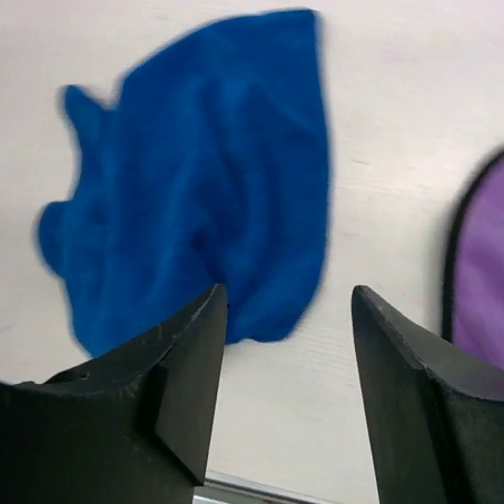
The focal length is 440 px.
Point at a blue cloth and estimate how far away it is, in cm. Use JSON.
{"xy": [200, 191], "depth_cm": 31.1}
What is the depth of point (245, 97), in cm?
34.1
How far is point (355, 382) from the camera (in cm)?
34.3
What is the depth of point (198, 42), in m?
0.348
